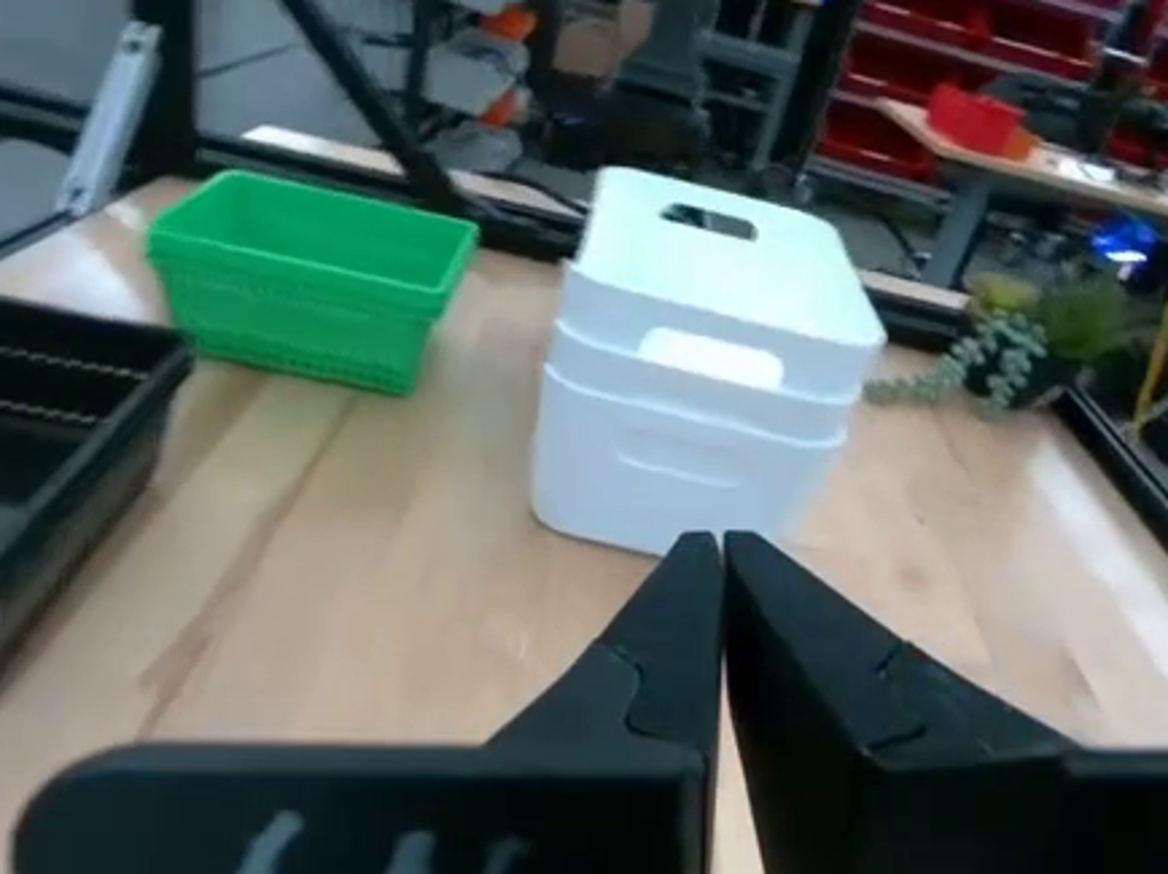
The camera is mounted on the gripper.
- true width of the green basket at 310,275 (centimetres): 14.3
